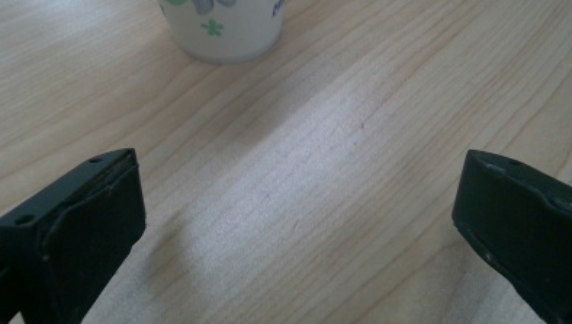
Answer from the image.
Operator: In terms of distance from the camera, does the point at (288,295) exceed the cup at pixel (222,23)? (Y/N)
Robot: N.
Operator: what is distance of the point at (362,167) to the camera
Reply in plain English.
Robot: Roughly 12.0 cm from the viewpoint.
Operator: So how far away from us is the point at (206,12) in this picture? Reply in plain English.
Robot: It's about 11.5 cm away.
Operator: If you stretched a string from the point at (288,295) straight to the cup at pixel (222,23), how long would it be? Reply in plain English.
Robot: I'd say 10.1 cm.
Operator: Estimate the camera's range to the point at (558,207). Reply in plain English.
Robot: Somewhere near 6.2 cm.
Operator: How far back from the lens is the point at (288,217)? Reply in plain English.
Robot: Maybe 11.0 cm.
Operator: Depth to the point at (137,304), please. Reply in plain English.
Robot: Roughly 9.6 cm.
